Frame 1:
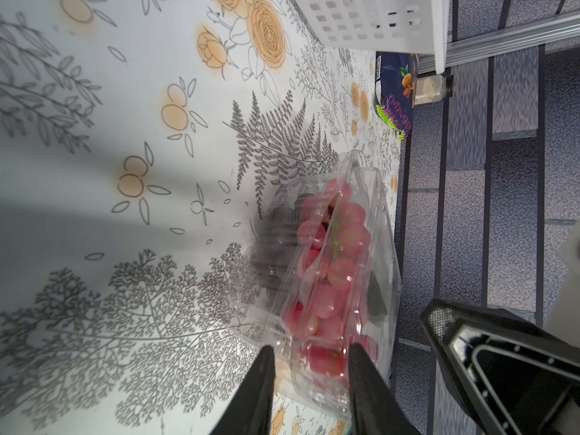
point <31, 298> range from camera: 86 millimetres
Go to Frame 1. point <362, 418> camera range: 59 millimetres
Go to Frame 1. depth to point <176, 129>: 122 millimetres
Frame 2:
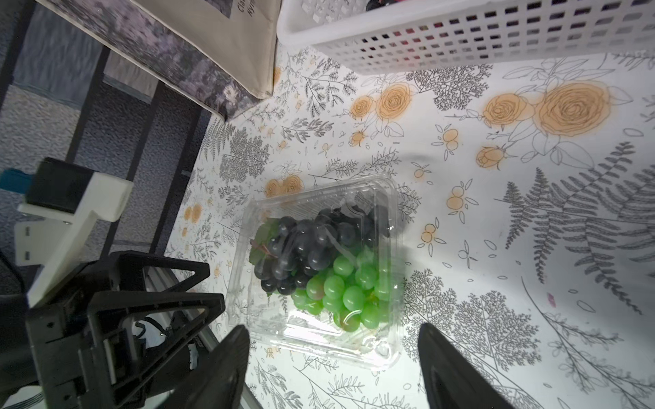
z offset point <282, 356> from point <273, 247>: 62 millimetres
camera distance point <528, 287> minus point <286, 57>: -240 millimetres
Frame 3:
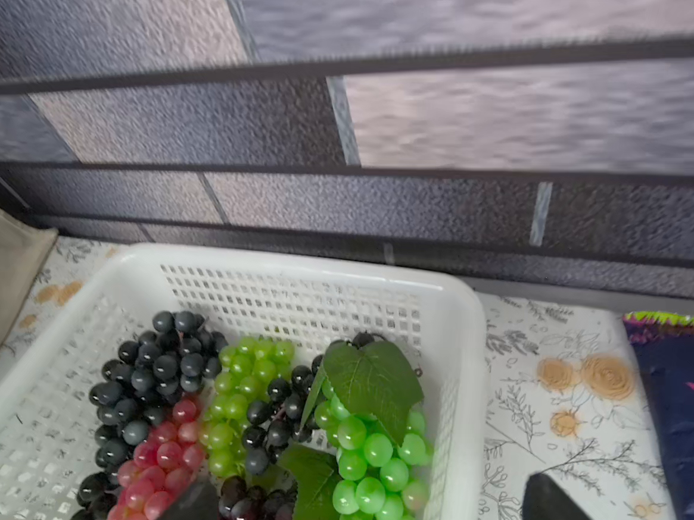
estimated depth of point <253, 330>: 396 millimetres
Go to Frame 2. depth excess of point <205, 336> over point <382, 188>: 143 millimetres
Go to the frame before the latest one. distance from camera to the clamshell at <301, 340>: 259 millimetres
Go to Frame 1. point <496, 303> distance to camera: 488 millimetres
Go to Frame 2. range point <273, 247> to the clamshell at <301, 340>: 115 millimetres
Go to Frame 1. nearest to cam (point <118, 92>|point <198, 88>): point <118, 92>
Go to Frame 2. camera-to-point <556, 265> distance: 157 millimetres
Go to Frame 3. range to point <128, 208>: 545 millimetres
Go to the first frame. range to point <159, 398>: 121 millimetres
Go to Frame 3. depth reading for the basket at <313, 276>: 325 millimetres
